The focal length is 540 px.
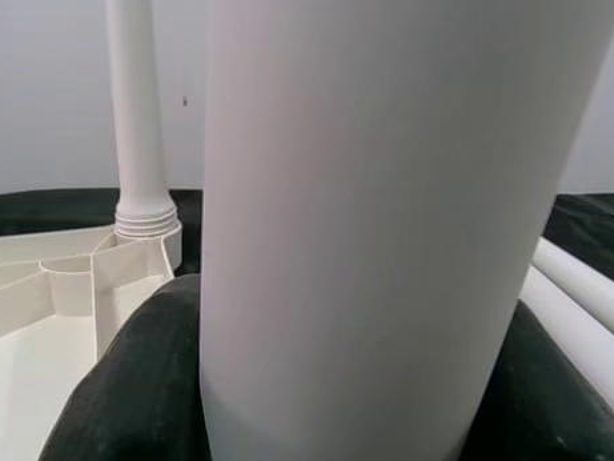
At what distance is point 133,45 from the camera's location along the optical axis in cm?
37.9

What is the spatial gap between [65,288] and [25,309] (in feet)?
0.104

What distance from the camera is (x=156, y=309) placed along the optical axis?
0.069m

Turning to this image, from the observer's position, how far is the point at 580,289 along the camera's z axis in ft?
1.323

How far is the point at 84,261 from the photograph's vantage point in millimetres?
411

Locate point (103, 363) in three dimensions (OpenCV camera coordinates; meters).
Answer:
(-0.024, 0.016, 0.062)

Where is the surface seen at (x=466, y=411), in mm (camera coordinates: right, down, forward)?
(18, 20, 61)

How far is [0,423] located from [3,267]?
136mm

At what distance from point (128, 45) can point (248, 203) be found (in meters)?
0.371

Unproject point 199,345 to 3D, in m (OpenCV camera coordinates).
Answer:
(-0.013, 0.014, 0.064)

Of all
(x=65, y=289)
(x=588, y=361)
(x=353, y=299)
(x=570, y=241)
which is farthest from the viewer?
(x=570, y=241)

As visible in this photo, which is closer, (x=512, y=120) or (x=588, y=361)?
(x=512, y=120)

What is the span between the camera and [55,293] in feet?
1.298

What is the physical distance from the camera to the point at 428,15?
0.050 m

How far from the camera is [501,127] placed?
55 millimetres

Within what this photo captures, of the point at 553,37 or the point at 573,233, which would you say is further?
the point at 573,233

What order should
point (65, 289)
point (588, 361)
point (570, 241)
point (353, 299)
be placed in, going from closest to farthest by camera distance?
point (353, 299)
point (588, 361)
point (65, 289)
point (570, 241)

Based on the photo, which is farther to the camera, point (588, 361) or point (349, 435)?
point (588, 361)

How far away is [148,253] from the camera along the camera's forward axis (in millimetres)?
428

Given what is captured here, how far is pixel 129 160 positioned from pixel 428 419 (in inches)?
15.39

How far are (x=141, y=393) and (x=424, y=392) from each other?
0.030 metres

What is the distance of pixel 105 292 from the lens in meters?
0.409
